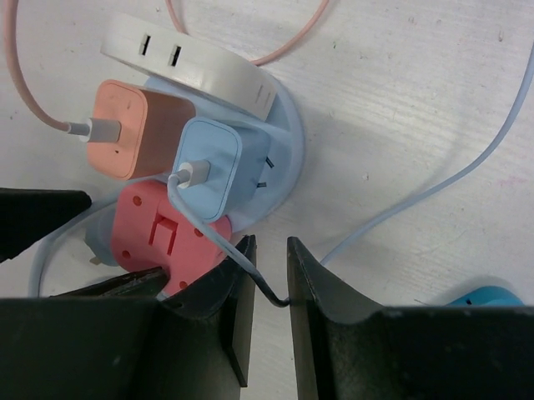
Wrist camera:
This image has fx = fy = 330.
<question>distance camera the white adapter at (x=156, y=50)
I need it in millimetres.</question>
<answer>Roughly 118 mm.</answer>
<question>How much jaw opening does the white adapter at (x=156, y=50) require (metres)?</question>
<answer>It's about 0.017 m across.</answer>
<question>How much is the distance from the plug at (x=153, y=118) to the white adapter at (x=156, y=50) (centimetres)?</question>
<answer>That's roughly 3.3 cm.</answer>
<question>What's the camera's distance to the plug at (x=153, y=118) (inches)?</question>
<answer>5.6 in, roughly.</answer>
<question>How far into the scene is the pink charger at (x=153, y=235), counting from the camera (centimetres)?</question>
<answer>Its depth is about 18.2 cm.</answer>
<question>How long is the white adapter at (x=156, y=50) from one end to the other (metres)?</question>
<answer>0.072 m or so.</answer>
